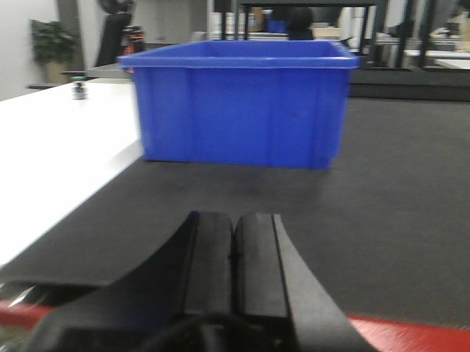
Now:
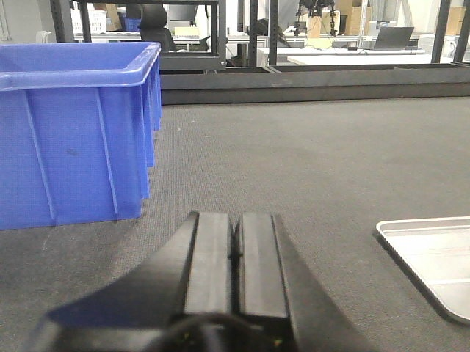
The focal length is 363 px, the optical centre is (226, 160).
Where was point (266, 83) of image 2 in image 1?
[425, 81]
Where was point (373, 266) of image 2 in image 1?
out of view
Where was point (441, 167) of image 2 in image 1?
out of view
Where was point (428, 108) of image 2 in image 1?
out of view
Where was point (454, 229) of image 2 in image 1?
out of view
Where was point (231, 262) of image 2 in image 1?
on the gripper
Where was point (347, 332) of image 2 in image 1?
on the gripper
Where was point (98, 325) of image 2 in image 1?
on the gripper
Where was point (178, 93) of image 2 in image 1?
hidden
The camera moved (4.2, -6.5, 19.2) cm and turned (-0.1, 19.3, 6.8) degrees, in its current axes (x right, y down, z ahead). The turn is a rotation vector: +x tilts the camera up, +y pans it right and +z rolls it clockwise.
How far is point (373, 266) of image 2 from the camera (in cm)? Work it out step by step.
Same point in image 1: out of view, so can't triangulate
Depth by eye ≈ 34.2 cm
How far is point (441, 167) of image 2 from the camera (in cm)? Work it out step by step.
Same point in image 1: out of view, so can't triangulate
Depth by eye ≈ 57.8 cm
